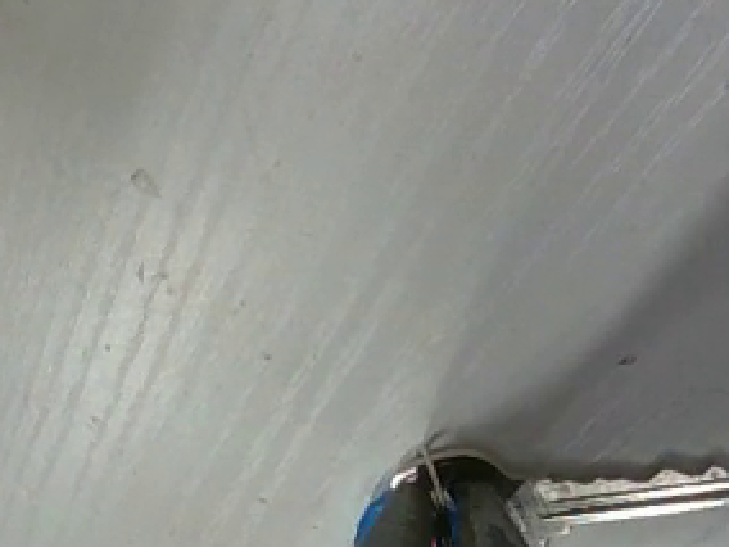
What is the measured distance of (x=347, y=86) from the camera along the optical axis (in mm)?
123

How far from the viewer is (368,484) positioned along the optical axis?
0.519ft

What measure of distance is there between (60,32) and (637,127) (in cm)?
7.4

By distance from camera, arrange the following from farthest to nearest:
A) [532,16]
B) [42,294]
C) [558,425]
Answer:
[42,294], [558,425], [532,16]

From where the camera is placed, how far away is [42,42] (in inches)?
5.41

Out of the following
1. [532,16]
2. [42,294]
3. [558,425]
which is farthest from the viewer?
[42,294]

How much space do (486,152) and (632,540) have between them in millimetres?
64

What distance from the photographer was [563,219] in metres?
0.121

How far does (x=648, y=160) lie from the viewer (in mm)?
113

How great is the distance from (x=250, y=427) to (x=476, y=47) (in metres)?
0.075

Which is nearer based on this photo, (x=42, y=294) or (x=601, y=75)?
(x=601, y=75)

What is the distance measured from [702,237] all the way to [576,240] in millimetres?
15

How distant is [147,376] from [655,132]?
0.091m

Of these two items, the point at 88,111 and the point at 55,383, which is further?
the point at 55,383

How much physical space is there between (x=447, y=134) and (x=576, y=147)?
0.051ft

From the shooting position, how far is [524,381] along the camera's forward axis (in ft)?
0.444

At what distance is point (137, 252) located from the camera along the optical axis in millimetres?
151

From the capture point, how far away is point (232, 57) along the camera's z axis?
12.7cm

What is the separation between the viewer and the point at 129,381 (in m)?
0.166

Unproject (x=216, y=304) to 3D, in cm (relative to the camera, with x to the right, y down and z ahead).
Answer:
(-2.1, 0.5, 15.0)

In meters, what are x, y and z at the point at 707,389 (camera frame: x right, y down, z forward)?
(0.044, 0.015, 0.125)

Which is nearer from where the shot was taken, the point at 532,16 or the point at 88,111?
the point at 532,16

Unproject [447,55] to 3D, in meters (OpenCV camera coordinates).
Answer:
(0.010, -0.024, 0.116)
